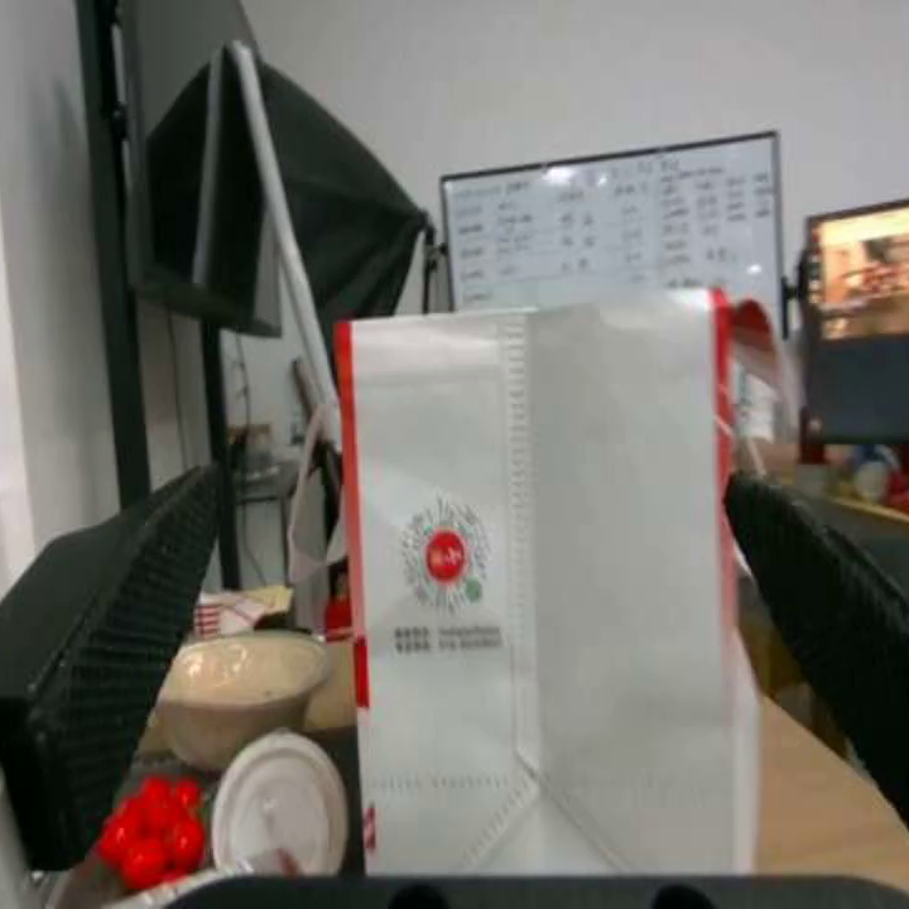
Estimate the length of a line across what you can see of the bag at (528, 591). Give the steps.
True span ~ 18.3 cm
Edge pixels: (353, 601), (732, 580)
Apparent span = sqrt((732 - 353)**2 + (601 - 580)**2) = 380 px
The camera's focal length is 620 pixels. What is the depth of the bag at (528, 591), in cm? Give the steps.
Distance from the camera = focal length * true span / apparent span = 620 * 18.3 / 380 = 29.9 cm
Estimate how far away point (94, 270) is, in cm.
98.3
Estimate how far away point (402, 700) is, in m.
0.32
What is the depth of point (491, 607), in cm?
31.2
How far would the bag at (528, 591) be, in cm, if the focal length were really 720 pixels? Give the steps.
Distance from the camera = focal length * true span / apparent span = 720 * 18.3 / 380 = 34.7 cm
